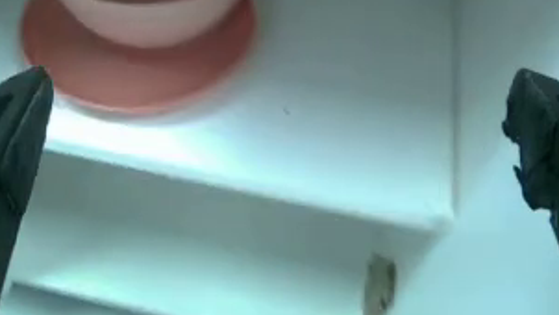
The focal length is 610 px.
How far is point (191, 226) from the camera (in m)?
0.634
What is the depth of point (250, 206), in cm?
64.3
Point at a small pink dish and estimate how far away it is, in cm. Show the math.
Position in the image: (121, 80)
Opposite edges: (24, 46), (246, 55)
Apparent size = sqrt((246 - 24)^2 + (55 - 46)^2) = 222 px
True size ≈ 15.4 cm
Depth = focal length * true size / apparent size = 610 * 15.4 / 222 = 42.3 cm
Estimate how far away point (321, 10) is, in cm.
45.5
